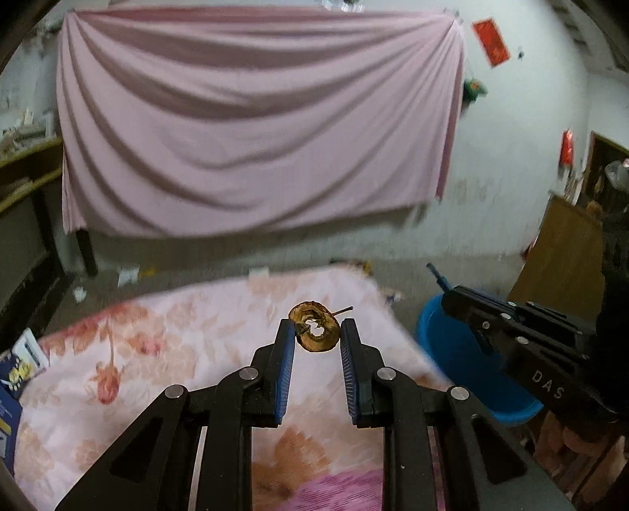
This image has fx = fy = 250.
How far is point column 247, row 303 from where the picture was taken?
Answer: ~24.3 centimeters
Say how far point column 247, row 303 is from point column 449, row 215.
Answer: ~145.7 centimeters
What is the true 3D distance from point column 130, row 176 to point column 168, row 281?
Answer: ~49.1 centimeters
